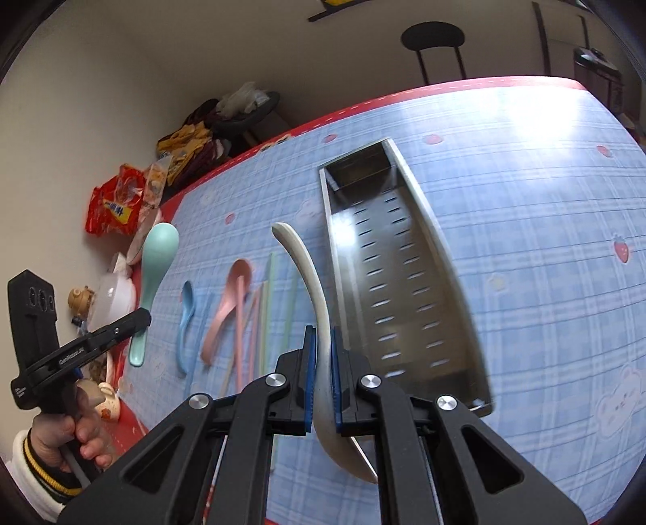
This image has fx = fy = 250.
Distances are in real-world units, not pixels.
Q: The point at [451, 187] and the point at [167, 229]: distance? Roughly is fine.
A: 29 cm
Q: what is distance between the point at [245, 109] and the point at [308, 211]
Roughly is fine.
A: 85 cm
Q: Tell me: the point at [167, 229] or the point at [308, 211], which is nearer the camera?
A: the point at [167, 229]
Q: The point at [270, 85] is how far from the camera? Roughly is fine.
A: 94 cm
